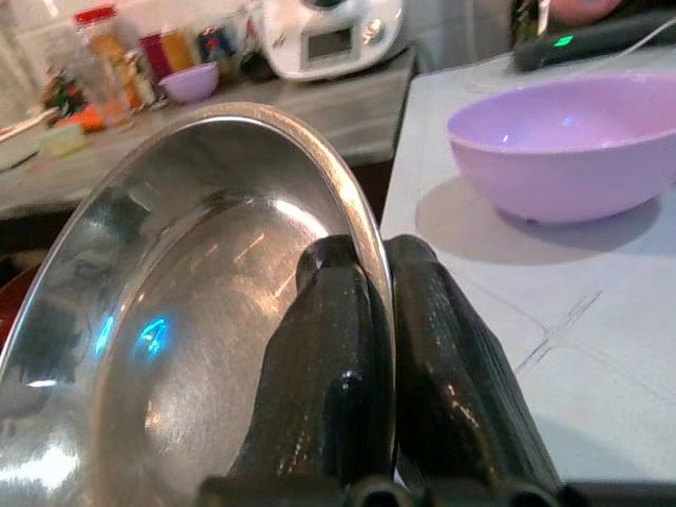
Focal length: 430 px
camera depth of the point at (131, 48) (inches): 43
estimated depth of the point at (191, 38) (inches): 41
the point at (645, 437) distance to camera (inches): 6
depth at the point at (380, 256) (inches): 3
